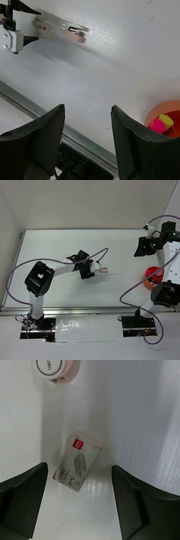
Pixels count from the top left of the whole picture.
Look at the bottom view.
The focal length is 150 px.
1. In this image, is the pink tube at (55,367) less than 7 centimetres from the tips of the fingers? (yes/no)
no
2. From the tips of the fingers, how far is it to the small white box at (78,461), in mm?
11
